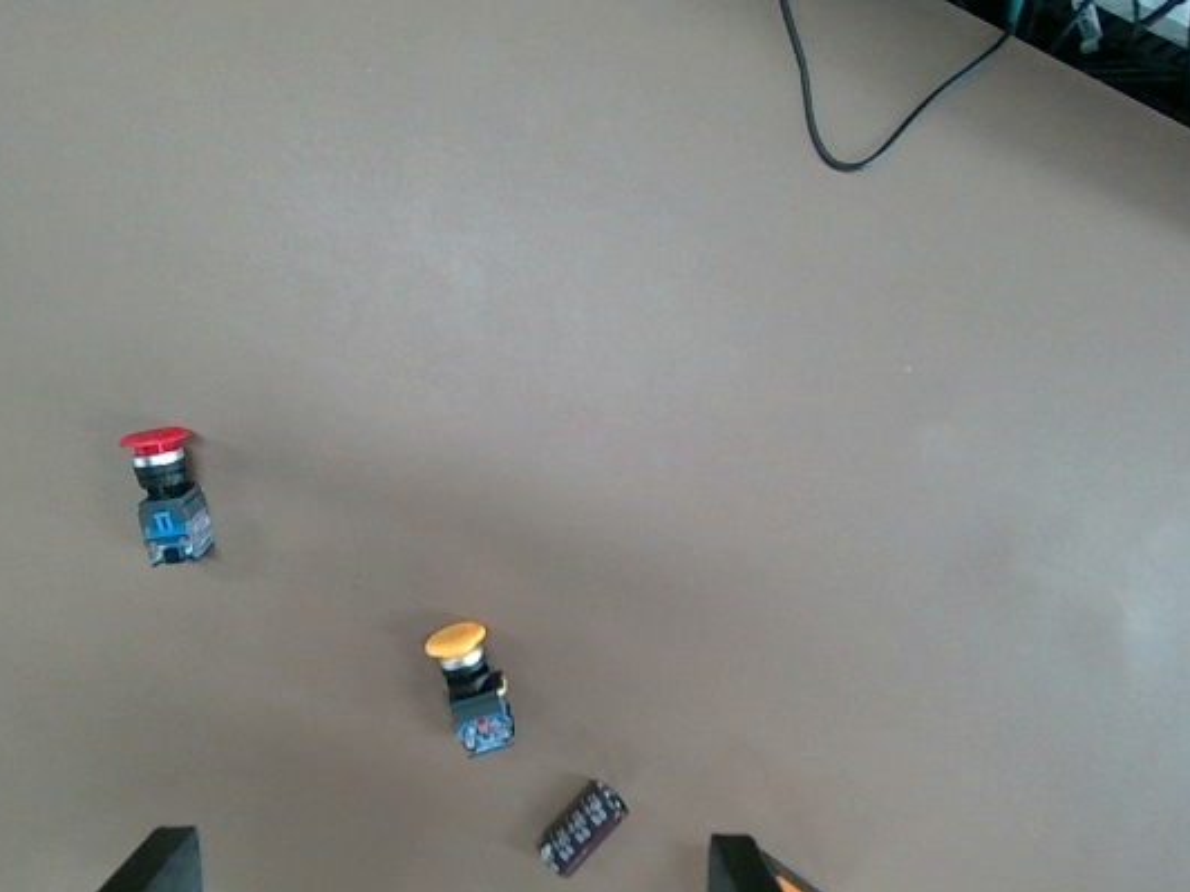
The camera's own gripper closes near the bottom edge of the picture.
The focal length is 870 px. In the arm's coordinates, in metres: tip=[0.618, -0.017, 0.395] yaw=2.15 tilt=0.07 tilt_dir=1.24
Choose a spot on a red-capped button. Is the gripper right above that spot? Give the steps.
Red-capped button: at (153, 441)
Going straight down, the gripper lands at: (469, 526)
Error right in the image: about -0.181 m
Error up in the image: about 0.058 m
Image right, in the arm's axes = (cos(yaw), sin(yaw)) = (cos(2.15), sin(2.15)) = (-0.547, 0.837)
Image up, in the arm's axes = (-sin(yaw), cos(yaw)) = (-0.837, -0.547)
Move = error right * image right + error up * image up = -0.181 * (-0.547, 0.837) + 0.058 * (-0.837, -0.547) = (0.050, -0.183) m
Goal = tip + move = (0.618, -0.017) + (0.050, -0.183) = (0.668, -0.200) m
Length of the move = sqrt(0.050^2 + (-0.183)^2) = 0.190 m
Lined up (within 0.02 m)? 0.190 >= 0.02, so no
